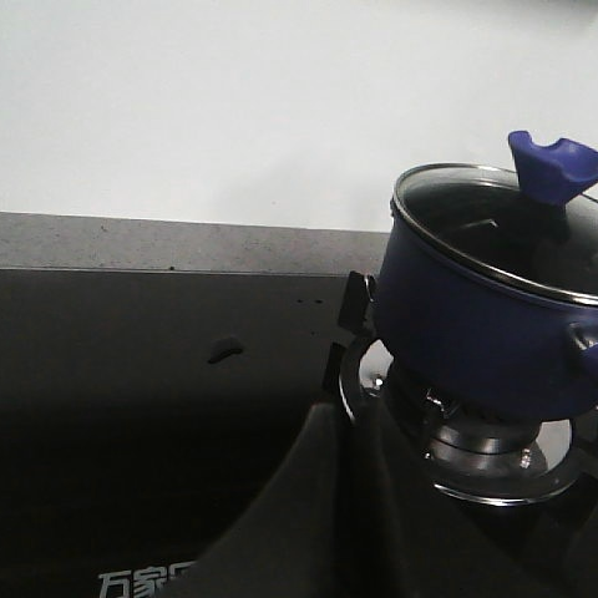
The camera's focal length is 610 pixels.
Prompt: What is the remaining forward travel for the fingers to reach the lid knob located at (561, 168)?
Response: ~0.221 m.

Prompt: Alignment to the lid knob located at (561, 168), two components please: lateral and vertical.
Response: Right 0.113 m, up 0.011 m.

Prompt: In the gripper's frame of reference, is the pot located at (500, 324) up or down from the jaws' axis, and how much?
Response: Down 0.059 m.

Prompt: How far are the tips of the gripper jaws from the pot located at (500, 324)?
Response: ~0.203 m.

